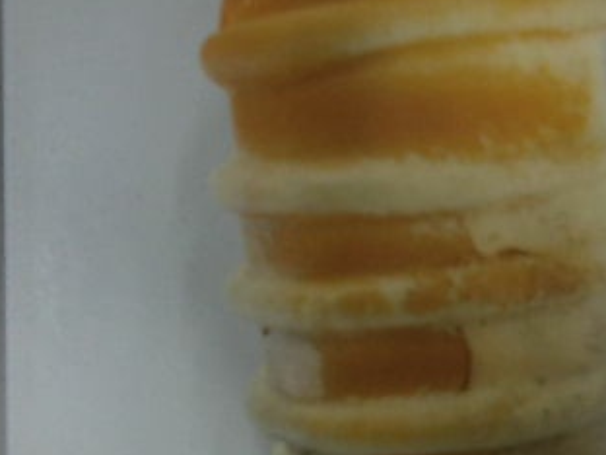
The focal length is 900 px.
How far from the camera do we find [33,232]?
20.5 cm

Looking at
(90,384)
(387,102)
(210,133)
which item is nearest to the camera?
(387,102)

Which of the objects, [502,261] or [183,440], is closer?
[502,261]

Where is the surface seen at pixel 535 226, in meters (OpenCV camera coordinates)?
(0.032, 0.000, 0.123)

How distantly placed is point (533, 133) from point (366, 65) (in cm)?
2.5

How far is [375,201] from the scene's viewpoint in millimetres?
123

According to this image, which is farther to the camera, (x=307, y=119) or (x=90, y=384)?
(x=90, y=384)

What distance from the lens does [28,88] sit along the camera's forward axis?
0.648 feet

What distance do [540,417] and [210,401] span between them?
0.294 ft

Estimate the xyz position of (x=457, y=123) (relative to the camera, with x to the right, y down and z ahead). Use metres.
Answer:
(0.021, -0.014, 0.121)

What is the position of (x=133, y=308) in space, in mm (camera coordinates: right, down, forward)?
(-36, 17, 199)

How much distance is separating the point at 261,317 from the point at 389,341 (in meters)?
0.02

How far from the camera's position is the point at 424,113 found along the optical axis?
0.12m

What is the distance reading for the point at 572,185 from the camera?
0.12m

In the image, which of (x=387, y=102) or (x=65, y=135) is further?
(x=65, y=135)

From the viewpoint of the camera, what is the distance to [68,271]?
0.667 feet

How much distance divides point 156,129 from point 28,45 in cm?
3.4

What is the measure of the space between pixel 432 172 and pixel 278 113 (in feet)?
0.08

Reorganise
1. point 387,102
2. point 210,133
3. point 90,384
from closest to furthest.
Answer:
point 387,102
point 210,133
point 90,384

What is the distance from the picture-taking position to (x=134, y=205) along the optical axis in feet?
0.63

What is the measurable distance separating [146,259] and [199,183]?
2.1 cm

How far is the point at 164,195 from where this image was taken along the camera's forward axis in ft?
0.62

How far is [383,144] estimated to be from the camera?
0.404 feet
